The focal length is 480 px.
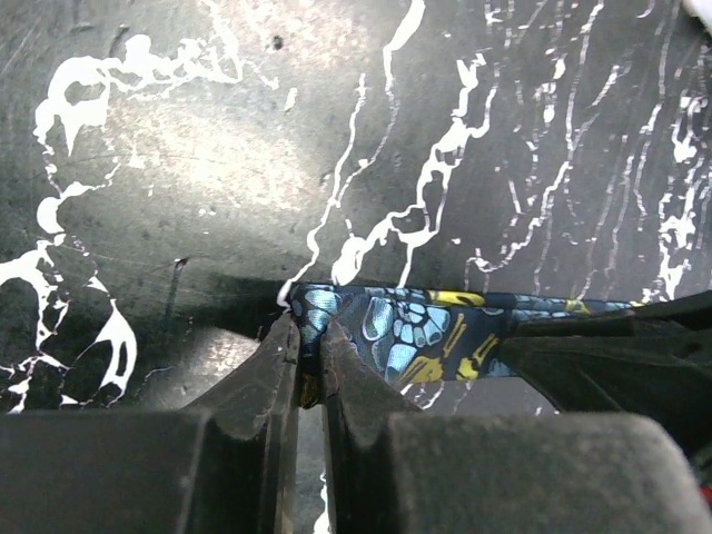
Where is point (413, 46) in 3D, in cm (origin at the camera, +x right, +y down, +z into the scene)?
(2.2, -8.6, 19.0)

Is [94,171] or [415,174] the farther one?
[415,174]

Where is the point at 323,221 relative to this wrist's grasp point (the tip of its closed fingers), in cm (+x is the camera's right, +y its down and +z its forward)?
(0.2, -3.6, 3.0)

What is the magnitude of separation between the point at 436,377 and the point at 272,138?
4.62 inches

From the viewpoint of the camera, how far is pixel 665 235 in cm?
32.3

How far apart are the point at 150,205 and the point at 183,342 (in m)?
0.046

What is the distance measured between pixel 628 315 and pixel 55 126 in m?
0.220

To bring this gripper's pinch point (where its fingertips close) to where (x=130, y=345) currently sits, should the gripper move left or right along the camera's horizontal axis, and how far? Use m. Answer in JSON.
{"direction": "left", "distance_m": 0.057}

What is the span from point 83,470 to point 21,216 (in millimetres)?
124

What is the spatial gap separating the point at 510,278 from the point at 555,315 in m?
0.027

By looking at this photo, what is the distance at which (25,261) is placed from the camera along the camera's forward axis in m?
0.127

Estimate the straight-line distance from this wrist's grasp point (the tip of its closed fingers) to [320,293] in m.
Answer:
0.017

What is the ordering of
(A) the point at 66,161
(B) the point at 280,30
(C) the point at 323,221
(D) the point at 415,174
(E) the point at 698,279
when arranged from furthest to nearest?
(E) the point at 698,279 > (D) the point at 415,174 > (C) the point at 323,221 > (B) the point at 280,30 > (A) the point at 66,161

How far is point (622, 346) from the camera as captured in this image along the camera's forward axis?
187mm

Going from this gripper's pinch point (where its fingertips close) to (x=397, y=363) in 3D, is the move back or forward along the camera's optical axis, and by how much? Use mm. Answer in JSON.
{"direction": "forward", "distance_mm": 39}

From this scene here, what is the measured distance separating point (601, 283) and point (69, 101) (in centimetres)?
28.0

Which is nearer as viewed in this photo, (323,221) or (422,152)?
(323,221)

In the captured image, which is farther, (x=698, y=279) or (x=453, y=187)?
(x=698, y=279)

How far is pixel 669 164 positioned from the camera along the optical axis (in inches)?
12.26

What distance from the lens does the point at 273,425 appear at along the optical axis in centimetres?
6.9

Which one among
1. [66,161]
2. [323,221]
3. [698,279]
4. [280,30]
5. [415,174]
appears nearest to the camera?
[66,161]

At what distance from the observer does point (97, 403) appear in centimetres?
14.3

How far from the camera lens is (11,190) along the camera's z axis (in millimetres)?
122

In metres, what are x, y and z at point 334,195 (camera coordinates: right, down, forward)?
(-0.008, -0.027, 0.180)

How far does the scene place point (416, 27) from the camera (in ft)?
0.620

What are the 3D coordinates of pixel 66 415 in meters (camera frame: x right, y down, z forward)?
(-0.020, 0.010, 0.032)

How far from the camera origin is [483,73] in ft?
0.697
